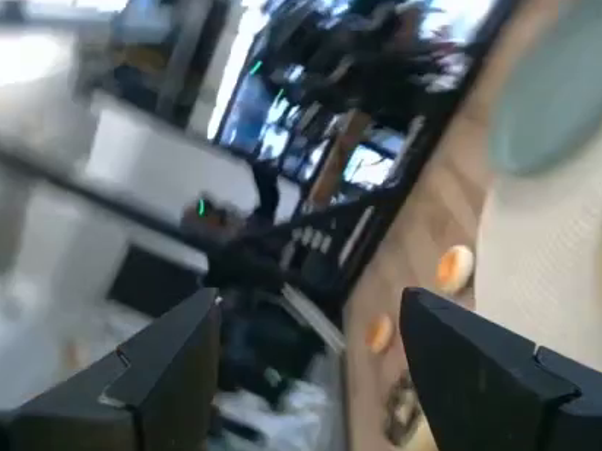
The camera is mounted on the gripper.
Q: How far is point column 35, row 362 from me, looking through this camera?
A) 5818 millimetres
B) 1709 millimetres
C) 3153 millimetres
A: C
Q: how far away is point column 329, row 45 from the camera in this shot
A) 1024 millimetres
B) 1784 millimetres
C) 3111 millimetres
D) 587 millimetres
A: D
Q: Does point column 309, row 346 appear deeper in the image than point column 6, row 349?
A) No
B) Yes
A: A
Q: Roughly how far is point column 481, row 259 from point column 18, row 348 in the actual scene?
A) 1763 millimetres
B) 3591 millimetres
A: B
Q: Point column 309, row 346 is how far from point column 329, row 45?
A) 2604 millimetres
B) 555 millimetres
C) 1203 millimetres
A: B
Q: Is point column 18, row 348 nearer to the camera than point column 481, row 259, or the other way round?
A) point column 18, row 348
B) point column 481, row 259
A: B
Q: Tell me the distance from the viewpoint to point column 180, row 244.
A) 1419 millimetres
B) 281 millimetres
C) 482 millimetres
D) 827 millimetres
A: D
